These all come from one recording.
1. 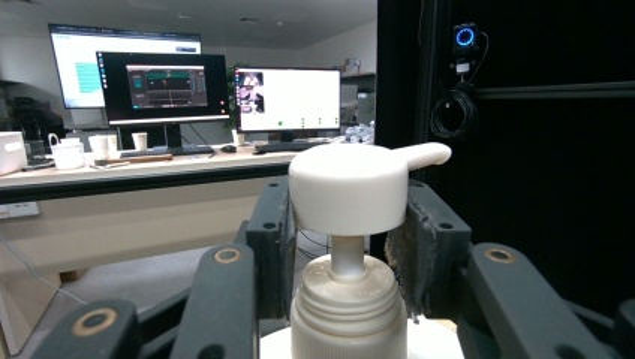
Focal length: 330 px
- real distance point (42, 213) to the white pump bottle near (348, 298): 1.60 metres
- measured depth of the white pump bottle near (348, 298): 0.08 metres
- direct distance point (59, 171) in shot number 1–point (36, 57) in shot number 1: 4.07 metres
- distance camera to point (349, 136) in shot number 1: 1.94 metres
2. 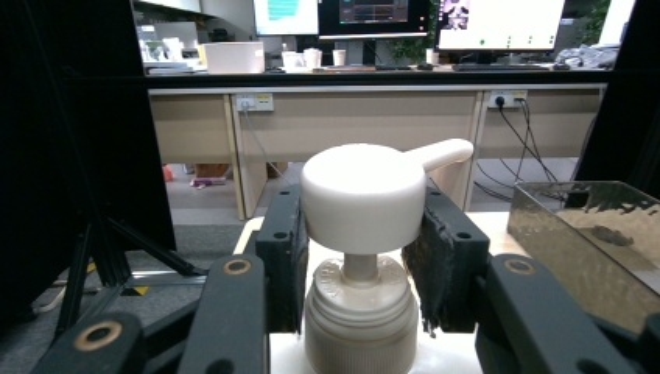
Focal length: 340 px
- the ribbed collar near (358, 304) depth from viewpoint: 0.08 metres
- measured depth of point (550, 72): 1.12 metres
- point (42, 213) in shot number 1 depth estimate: 1.26 metres
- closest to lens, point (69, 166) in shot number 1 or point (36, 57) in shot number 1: Point (69, 166) in shot number 1
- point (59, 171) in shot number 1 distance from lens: 1.24 metres
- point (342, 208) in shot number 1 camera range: 0.08 metres
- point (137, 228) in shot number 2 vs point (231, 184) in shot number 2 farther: Point (231, 184) in shot number 2
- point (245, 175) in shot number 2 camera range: 1.78 metres
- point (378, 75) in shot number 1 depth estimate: 1.23 metres
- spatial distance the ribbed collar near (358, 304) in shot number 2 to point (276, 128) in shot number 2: 1.64 metres
